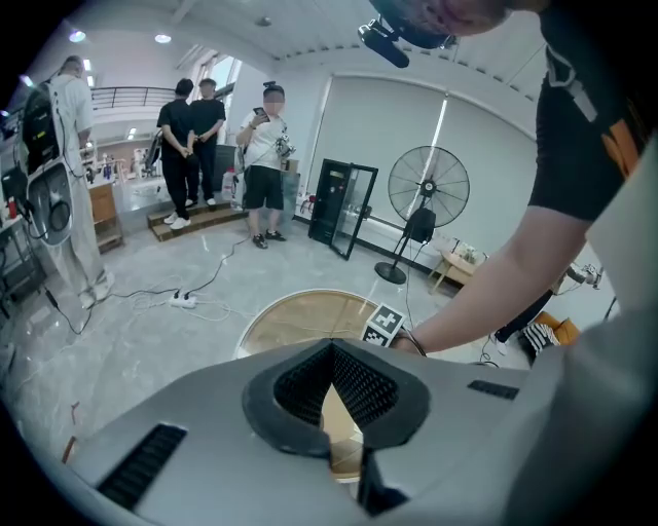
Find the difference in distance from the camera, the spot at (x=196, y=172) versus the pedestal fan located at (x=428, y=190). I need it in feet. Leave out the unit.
1.1

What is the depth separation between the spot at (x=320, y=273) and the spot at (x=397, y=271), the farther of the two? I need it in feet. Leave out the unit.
1.1

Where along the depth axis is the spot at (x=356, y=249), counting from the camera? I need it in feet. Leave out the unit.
7.1

